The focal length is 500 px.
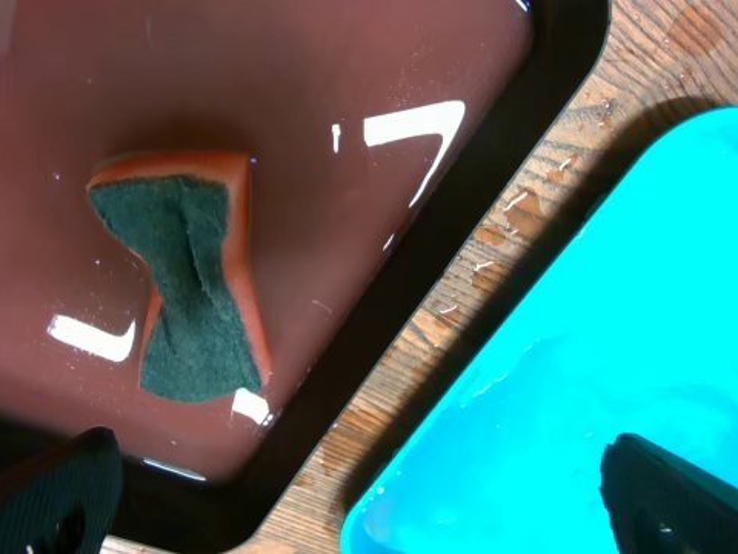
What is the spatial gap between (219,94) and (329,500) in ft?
0.694

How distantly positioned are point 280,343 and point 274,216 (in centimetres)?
5.9

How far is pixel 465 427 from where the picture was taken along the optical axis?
26.2cm

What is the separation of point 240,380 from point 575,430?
0.189m

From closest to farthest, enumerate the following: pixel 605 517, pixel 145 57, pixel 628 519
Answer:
pixel 628 519 < pixel 145 57 < pixel 605 517

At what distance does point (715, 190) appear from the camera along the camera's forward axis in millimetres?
228

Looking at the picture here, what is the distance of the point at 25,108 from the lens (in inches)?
6.61

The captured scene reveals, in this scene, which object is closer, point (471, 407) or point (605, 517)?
point (471, 407)

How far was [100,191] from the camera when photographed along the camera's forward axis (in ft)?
0.518

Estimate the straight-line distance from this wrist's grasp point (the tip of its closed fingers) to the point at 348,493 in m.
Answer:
0.195

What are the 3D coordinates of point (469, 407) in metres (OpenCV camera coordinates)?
(0.052, 0.067, 0.257)

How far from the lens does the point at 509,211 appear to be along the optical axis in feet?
0.717

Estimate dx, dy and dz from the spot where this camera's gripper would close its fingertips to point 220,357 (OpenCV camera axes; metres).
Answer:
(-0.054, -0.003, 0.093)

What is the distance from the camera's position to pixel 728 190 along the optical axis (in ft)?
0.752

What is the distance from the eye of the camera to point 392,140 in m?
0.194

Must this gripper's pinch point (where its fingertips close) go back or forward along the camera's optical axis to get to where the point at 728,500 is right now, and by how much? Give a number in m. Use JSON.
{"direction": "back", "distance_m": 0.028}

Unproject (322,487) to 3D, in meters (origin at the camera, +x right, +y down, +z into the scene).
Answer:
(-0.025, 0.112, 0.266)

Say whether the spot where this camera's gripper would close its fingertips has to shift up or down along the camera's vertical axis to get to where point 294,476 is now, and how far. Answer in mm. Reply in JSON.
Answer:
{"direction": "down", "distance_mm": 50}

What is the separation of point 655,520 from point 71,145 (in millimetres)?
199

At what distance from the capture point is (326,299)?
21.7 cm

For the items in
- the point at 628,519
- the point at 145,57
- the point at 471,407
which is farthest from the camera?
the point at 471,407

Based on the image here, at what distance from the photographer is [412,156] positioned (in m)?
0.198

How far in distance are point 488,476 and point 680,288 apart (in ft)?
0.464

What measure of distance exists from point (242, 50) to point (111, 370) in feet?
0.468

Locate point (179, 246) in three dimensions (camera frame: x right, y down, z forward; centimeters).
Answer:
(-6.4, -1.0, 16.8)

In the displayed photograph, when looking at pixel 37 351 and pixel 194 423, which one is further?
pixel 194 423

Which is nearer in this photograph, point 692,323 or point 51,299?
point 51,299
